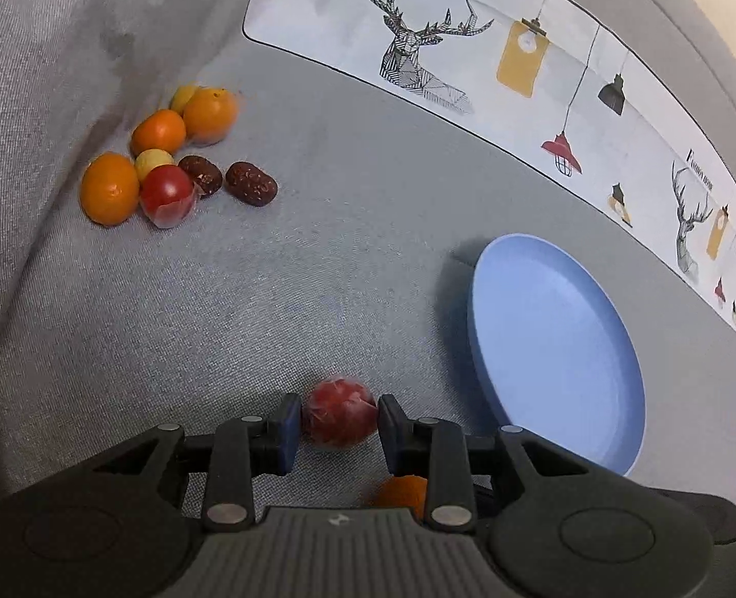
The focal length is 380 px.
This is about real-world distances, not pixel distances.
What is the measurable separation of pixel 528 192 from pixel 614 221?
205 mm

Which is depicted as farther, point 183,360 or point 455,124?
point 455,124

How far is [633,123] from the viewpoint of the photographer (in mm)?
460

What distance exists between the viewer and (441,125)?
0.37 meters

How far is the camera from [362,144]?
0.30m

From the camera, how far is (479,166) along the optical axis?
35.7 centimetres

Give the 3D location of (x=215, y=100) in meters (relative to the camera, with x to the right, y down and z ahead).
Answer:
(-0.098, -0.132, 0.212)

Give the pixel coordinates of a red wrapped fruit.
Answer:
[339,417]

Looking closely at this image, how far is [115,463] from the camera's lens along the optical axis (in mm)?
67

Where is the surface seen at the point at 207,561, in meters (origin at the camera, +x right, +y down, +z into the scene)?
(-0.024, 0.040, 0.044)

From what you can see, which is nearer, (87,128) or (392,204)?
(87,128)

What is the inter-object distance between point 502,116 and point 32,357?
1.730ft

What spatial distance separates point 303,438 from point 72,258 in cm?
15.0

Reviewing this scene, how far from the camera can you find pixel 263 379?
0.555ft

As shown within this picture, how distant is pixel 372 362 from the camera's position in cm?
19.8

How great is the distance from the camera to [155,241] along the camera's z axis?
180 millimetres

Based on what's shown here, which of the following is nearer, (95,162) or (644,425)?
(95,162)

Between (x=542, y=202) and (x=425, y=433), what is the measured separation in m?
0.36
